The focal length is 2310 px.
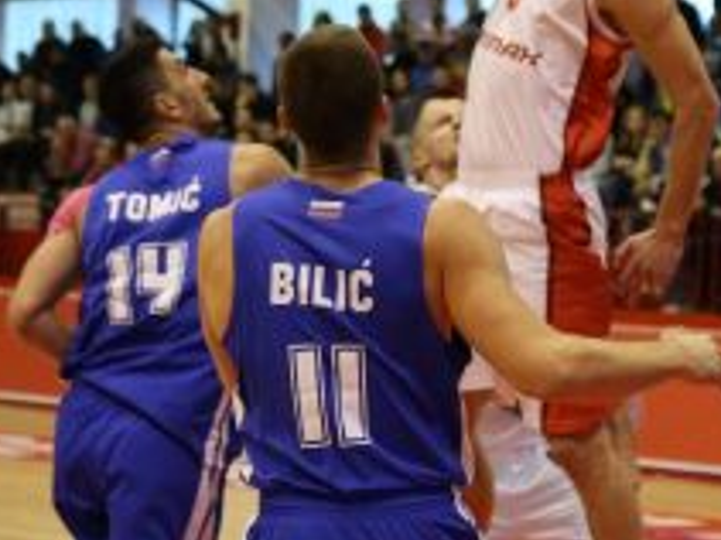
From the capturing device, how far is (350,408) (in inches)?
161

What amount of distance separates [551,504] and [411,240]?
227 centimetres

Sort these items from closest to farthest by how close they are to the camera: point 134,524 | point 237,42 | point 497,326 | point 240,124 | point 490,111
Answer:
1. point 497,326
2. point 134,524
3. point 490,111
4. point 240,124
5. point 237,42

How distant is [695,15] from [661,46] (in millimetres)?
15970

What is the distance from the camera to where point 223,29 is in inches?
1028

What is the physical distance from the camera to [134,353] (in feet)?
17.4

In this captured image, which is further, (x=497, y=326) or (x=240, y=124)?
(x=240, y=124)

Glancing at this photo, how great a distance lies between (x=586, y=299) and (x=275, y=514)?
2091 mm

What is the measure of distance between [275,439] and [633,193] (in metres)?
15.2

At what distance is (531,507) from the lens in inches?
245

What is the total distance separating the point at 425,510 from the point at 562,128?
214 cm

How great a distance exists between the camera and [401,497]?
13.3 ft

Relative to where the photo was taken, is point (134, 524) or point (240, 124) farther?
point (240, 124)

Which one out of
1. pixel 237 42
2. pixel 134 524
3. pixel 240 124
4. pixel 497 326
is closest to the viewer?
pixel 497 326

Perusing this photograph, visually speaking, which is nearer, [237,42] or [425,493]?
[425,493]

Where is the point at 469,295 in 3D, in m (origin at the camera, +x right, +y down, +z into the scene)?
(0.19, 0.04, 4.04)

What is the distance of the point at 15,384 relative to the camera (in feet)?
77.9

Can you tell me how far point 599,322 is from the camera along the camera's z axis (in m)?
6.05

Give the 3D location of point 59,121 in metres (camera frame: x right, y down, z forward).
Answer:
(-3.31, -1.64, 25.67)

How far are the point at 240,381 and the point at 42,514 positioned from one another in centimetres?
1003

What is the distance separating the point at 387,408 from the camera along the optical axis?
4088mm

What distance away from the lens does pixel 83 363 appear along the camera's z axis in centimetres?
536

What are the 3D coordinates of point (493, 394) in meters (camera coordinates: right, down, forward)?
(0.35, 0.32, 6.02)
